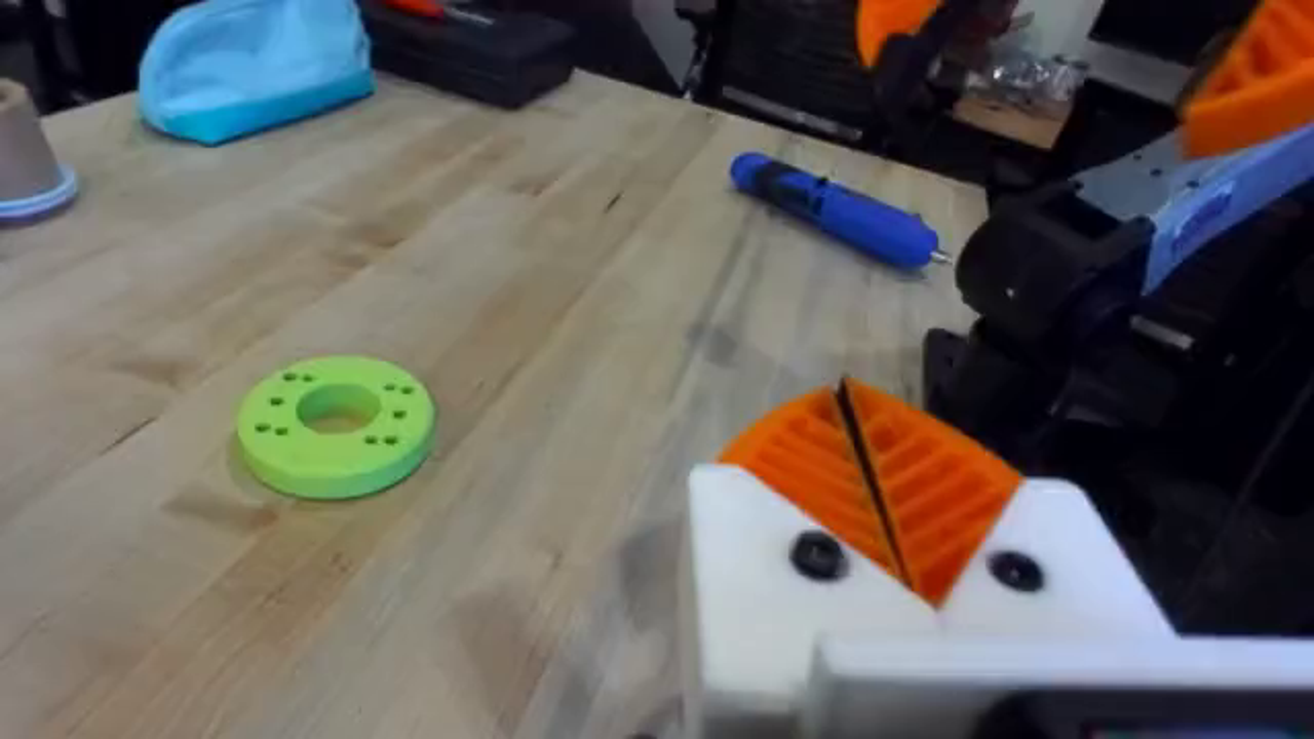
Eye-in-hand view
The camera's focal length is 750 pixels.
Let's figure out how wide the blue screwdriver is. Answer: 4.4 cm.
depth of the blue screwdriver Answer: 65.7 cm.
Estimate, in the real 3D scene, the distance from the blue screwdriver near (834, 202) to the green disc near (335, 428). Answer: 46.2 cm.
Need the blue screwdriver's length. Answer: 20.9 cm.
